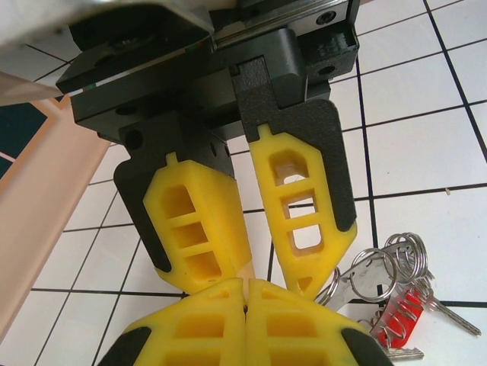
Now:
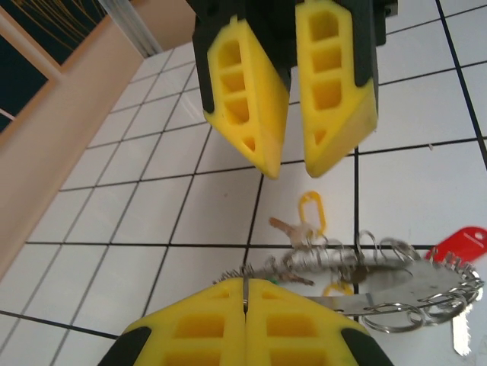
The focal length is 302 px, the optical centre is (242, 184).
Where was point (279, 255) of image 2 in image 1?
hidden
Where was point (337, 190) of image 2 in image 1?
hidden
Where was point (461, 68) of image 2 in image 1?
[469, 105]
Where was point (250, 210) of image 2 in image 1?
[266, 258]
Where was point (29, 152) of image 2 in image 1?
[30, 192]
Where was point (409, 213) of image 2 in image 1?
[432, 265]
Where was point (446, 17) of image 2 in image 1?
[448, 50]
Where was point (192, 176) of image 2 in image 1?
hidden
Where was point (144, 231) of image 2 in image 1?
[156, 279]
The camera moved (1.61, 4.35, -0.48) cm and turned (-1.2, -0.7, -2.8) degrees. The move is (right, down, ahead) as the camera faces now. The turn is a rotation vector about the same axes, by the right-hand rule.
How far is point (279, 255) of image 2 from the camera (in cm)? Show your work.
Match in image 1: hidden, so can't triangulate
Depth: about 27.2 cm
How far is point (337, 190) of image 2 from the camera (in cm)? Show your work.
Match in image 1: hidden, so can't triangulate
Depth: about 28.5 cm
